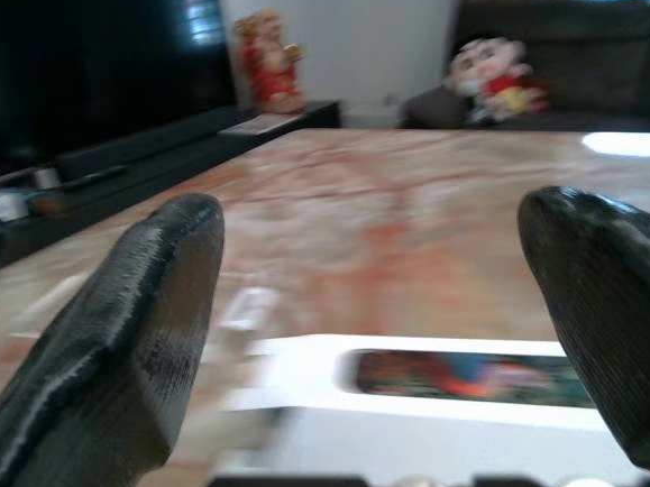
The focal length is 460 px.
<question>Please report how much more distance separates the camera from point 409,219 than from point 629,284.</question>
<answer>41.9 cm</answer>
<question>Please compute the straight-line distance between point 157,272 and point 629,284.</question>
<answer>6.9 cm</answer>
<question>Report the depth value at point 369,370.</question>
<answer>24.5 cm</answer>
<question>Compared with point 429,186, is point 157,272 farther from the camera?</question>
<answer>no</answer>
